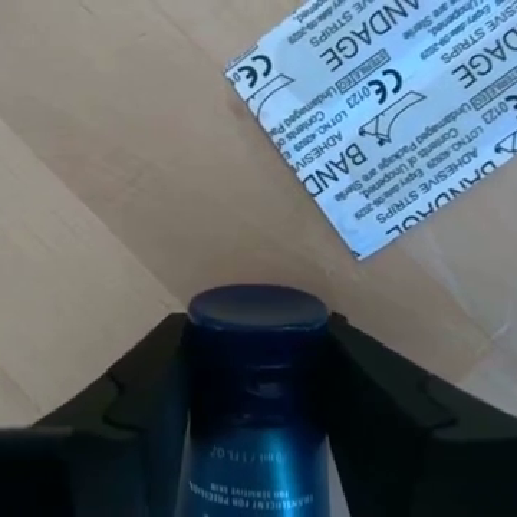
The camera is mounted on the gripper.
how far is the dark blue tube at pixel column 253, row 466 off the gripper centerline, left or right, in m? left: 0.003
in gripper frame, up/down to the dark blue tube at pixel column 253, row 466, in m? down: 0.010
